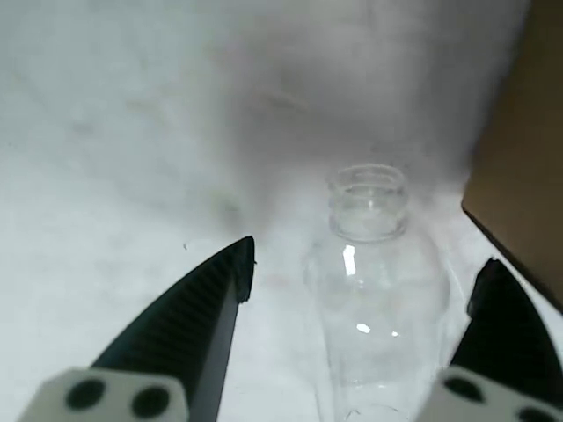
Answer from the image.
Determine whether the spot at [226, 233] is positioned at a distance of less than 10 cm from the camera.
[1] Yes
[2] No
2
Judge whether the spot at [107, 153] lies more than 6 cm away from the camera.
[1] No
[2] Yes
2
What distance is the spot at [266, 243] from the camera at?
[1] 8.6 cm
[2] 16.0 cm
2
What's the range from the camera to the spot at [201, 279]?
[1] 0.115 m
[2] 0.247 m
1
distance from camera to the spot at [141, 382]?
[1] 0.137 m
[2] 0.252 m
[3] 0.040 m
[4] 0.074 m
4
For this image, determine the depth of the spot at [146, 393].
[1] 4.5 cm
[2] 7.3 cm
2
